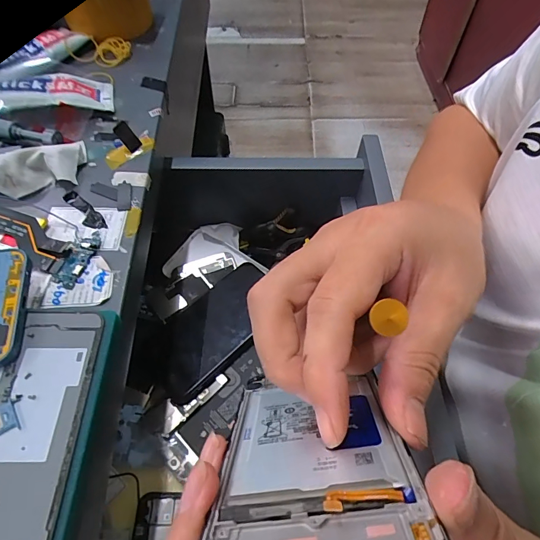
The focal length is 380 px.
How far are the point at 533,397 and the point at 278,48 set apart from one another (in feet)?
6.567

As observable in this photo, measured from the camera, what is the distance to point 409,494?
12.2 centimetres

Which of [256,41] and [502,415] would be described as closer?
[502,415]

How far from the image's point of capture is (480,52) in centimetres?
128.0

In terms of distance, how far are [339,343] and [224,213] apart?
0.341 meters

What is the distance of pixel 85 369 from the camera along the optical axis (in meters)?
0.219

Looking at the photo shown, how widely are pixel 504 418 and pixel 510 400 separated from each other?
16 millimetres

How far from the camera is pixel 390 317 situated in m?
0.139

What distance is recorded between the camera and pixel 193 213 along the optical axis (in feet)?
1.496

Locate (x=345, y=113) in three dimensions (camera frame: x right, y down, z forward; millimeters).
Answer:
(297, -618, 1515)

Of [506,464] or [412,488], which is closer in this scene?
[412,488]

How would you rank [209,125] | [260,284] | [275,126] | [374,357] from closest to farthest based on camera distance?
[260,284], [374,357], [209,125], [275,126]

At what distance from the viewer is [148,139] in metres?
0.347

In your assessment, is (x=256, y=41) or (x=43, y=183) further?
(x=256, y=41)

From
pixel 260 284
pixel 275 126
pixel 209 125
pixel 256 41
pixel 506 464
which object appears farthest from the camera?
pixel 256 41

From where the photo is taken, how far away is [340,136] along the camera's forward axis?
4.791 ft

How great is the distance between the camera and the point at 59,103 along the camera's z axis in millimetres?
348

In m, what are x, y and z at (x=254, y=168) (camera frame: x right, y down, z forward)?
(-0.017, -0.106, 0.403)

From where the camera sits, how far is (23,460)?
194 millimetres

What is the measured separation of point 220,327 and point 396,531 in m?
0.294

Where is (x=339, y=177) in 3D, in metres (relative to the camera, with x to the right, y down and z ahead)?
(0.074, -0.099, 0.412)

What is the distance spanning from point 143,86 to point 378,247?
1.114ft

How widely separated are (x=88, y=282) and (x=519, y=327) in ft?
0.903
